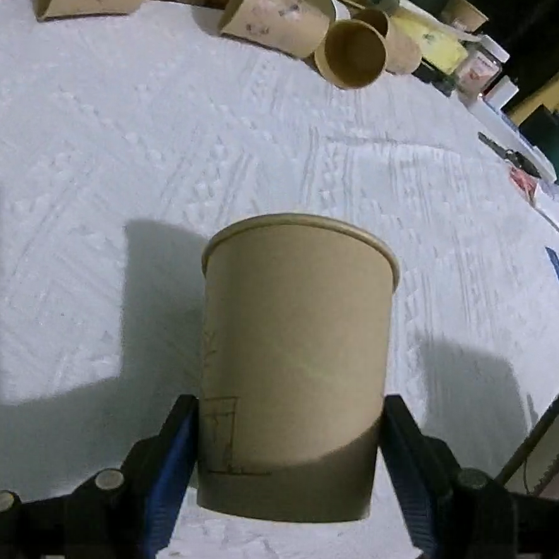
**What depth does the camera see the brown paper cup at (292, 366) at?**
approximately 10.3 centimetres

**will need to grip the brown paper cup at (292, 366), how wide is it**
approximately 5.7 centimetres

